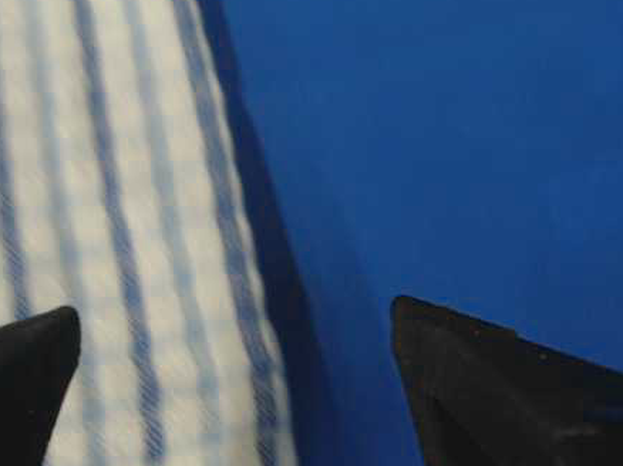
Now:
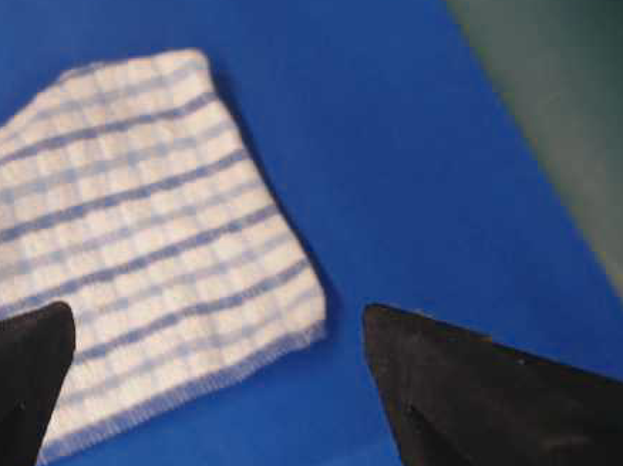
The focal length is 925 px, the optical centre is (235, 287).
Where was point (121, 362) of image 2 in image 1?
out of view
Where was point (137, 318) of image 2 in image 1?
out of view
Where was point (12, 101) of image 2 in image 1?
out of view
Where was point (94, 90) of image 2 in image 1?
out of view
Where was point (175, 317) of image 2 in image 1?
out of view
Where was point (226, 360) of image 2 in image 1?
out of view
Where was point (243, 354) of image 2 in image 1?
out of view
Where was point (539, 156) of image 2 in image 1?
out of view
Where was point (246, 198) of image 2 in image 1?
out of view
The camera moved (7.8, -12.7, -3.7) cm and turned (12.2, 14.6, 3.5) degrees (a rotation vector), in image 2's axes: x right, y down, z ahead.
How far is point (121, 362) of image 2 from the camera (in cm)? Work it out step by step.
In image 1: out of view, so can't triangulate
Depth by eye ≈ 31.0 cm
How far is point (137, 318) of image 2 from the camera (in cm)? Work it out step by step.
In image 1: out of view, so can't triangulate
Depth by eye ≈ 31.7 cm
